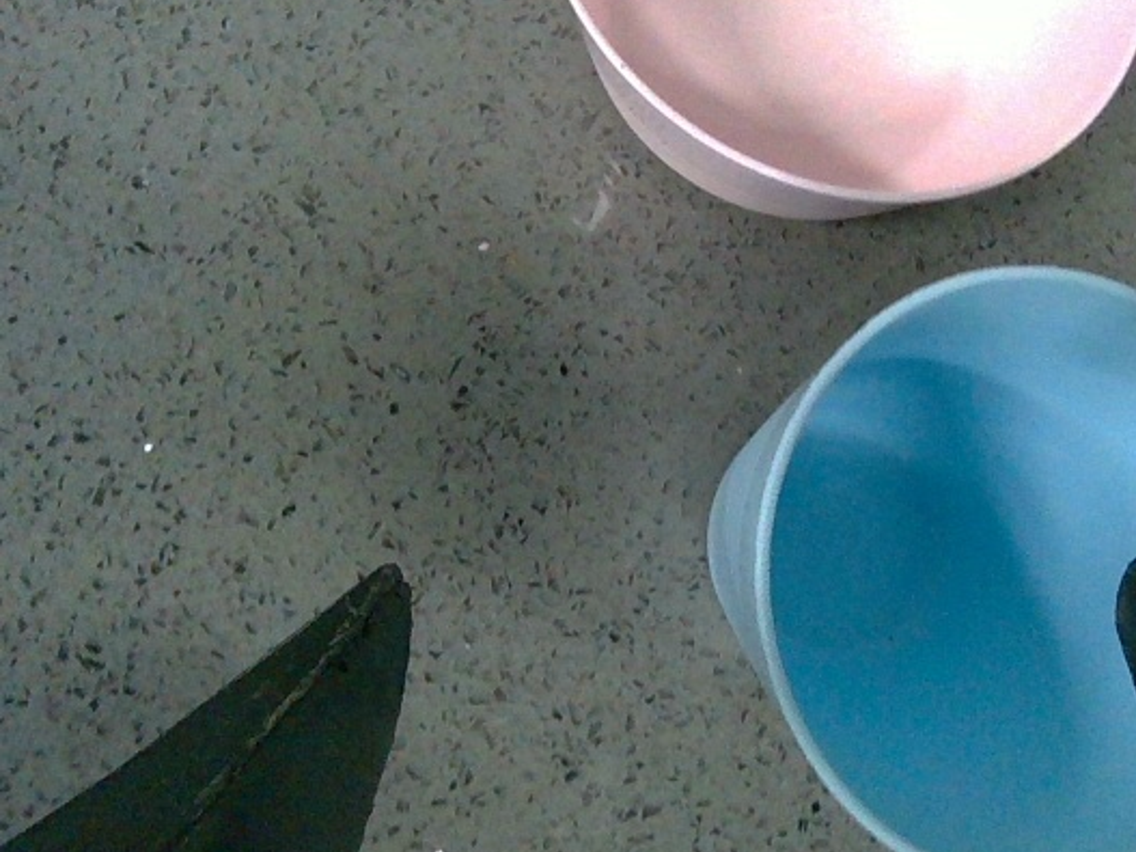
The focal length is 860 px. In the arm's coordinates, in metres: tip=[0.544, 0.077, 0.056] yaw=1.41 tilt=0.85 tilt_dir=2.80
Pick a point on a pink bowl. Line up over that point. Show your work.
Pink bowl: at (863, 18)
Spot straight below the gripper: (757, 586)
Error right in the picture ≈ 0.042 m
Error up in the picture ≈ 0.134 m
Picture right, in the arm's axes = (cos(yaw), sin(yaw)) = (cos(1.41), sin(1.41)) = (0.160, 0.987)
Picture up, in the arm's axes = (-sin(yaw), cos(yaw)) = (-0.987, 0.160)
Move = error right · picture right + error up · picture up = 0.042 · (0.160, 0.987) + 0.134 · (-0.987, 0.160) = (-0.126, 0.063) m
Goal = tip + move = (0.544, 0.077) + (-0.126, 0.063) = (0.418, 0.140) m
Length of the move = √((-0.126)² + 0.063²) = 0.141 m
Lined up before moving (within 0.02 m)? 0.141 ≥ 0.02, so no
